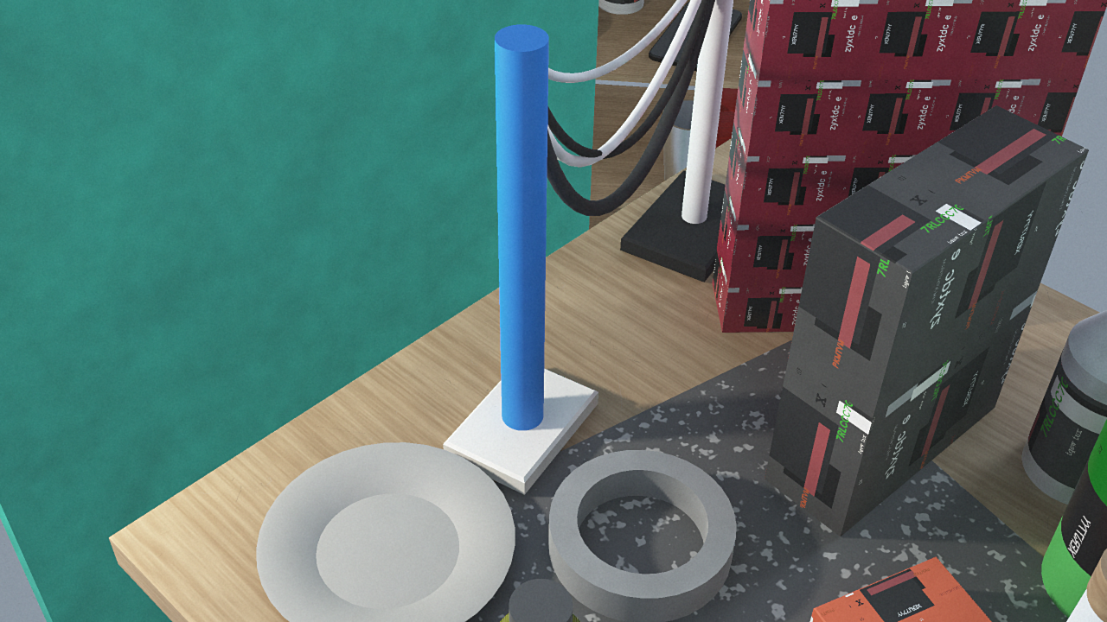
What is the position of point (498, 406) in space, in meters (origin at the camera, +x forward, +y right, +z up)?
(0.794, -0.035, -0.061)

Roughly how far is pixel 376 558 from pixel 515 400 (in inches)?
4.98

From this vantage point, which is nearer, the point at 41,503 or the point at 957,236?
the point at 957,236

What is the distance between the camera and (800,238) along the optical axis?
817 millimetres

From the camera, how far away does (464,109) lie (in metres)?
1.059

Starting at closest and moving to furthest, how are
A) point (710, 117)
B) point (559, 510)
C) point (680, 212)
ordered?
1. point (559, 510)
2. point (710, 117)
3. point (680, 212)

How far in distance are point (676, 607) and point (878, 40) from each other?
0.346 meters

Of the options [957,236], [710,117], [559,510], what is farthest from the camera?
[710,117]

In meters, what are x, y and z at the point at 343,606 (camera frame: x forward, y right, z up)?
(0.689, -0.117, -0.165)

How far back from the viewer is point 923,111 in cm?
75.3

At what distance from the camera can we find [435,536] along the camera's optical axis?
0.730 m

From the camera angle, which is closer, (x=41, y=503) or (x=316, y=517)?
(x=316, y=517)

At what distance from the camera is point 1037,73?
0.738m

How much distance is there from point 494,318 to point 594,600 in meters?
0.254

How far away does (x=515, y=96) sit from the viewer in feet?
2.019

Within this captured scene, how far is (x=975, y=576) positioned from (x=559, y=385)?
10.96 inches

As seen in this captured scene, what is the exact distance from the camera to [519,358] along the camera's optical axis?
737mm

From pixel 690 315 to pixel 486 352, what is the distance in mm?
150

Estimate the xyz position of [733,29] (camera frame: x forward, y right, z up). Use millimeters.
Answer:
(1610, 235, 366)

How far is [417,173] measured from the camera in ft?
3.458

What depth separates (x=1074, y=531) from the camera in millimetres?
675

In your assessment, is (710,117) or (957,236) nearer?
(957,236)

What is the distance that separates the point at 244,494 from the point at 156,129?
0.260 m
